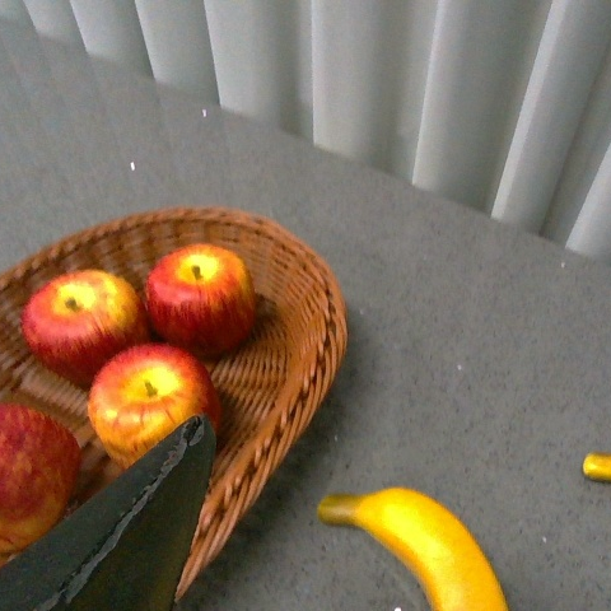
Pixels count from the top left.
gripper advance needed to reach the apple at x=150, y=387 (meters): 0.139
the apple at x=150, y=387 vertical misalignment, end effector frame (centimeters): down 10.2
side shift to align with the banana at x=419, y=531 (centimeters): right 2.2
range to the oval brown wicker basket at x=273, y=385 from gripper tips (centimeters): 26.5
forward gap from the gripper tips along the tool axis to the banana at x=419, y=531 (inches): 3.9
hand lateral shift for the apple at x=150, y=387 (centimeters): left 12.3
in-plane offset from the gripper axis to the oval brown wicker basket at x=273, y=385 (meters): left 0.071 / down 0.152
